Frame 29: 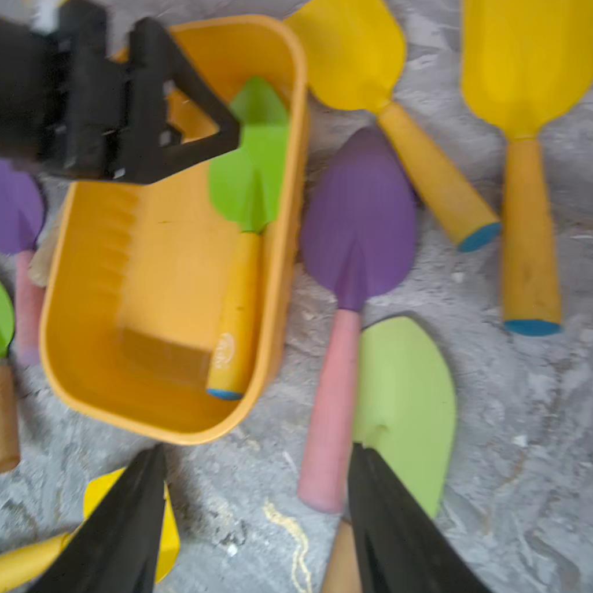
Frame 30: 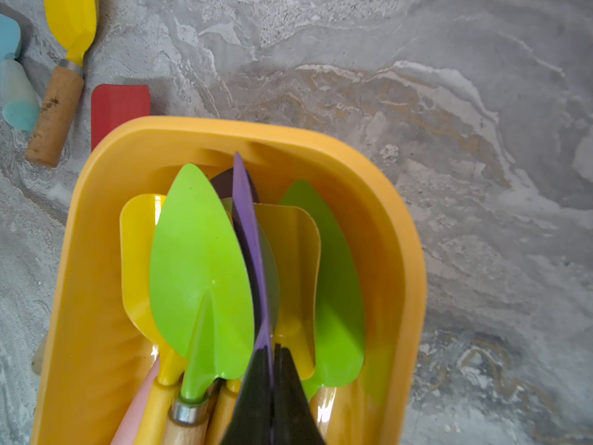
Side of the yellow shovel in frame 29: right.
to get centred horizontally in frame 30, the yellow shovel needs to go right.
